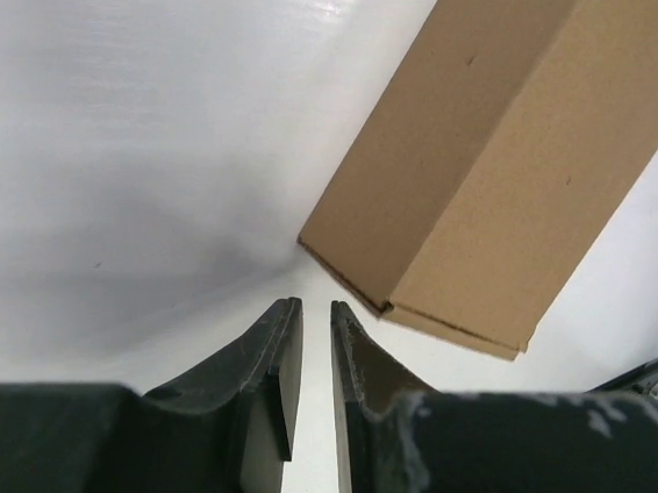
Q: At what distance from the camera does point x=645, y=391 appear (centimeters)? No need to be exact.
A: 50 centimeters.
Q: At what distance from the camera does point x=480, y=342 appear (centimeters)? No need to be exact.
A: 17 centimeters.
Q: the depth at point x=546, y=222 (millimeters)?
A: 155 millimeters.
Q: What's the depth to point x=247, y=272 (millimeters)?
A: 161 millimeters.
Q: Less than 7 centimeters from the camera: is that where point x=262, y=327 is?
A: No.
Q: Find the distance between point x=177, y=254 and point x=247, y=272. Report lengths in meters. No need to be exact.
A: 0.03 meters.
